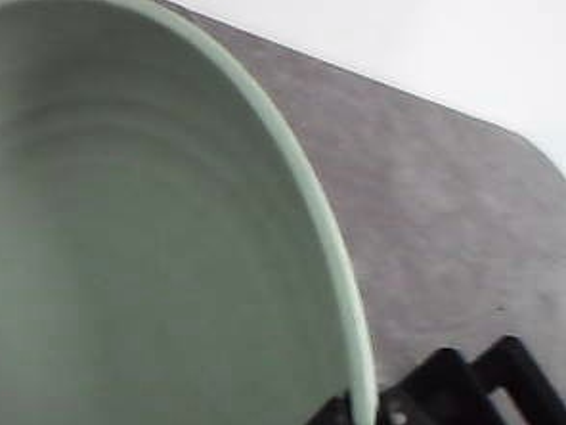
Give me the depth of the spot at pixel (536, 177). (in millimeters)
approx. 956 mm

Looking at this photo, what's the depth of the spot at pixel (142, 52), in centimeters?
approx. 18.4 cm

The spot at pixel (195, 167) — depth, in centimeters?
approx. 18.4 cm

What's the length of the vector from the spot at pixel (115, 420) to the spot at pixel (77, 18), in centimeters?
approx. 8.6 cm

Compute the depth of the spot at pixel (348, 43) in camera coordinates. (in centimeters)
approx. 79.8 cm

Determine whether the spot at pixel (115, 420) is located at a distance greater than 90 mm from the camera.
yes

